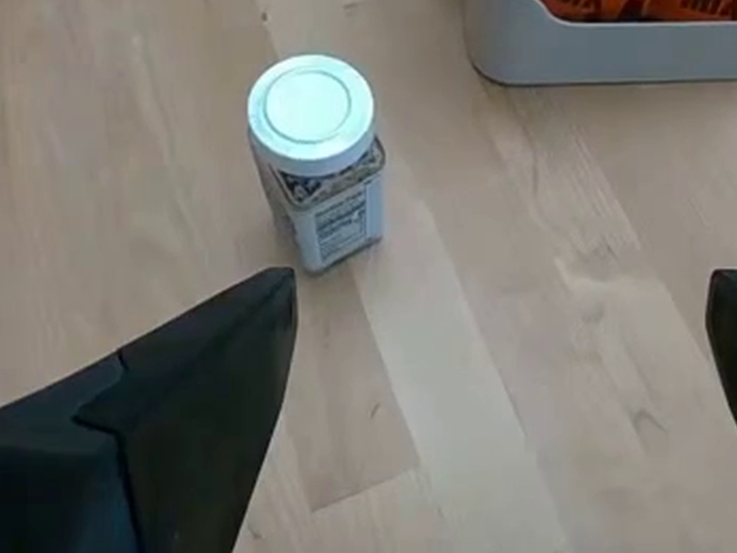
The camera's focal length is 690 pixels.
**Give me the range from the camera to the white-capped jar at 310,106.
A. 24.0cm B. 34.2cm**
A

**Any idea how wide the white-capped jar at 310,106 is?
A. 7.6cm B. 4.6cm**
B

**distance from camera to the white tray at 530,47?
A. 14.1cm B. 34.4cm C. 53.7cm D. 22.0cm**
B

